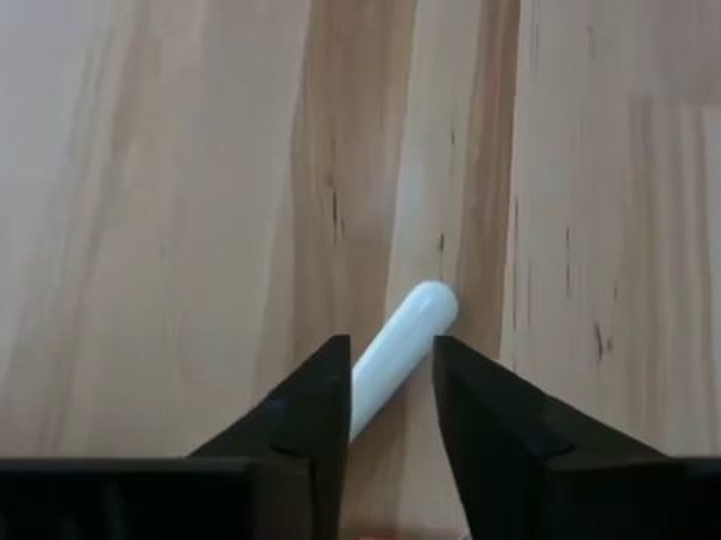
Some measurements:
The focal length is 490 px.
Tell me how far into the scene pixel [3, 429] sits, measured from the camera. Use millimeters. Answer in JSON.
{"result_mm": 166}
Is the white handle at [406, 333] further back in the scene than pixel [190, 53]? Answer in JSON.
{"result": false}
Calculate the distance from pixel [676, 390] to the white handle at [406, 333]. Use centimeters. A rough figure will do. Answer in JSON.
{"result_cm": 10}
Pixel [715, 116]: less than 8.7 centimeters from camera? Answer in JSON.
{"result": false}
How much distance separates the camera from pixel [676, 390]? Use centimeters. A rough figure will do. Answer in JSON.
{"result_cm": 18}
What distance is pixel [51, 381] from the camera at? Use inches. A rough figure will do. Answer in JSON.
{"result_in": 7}
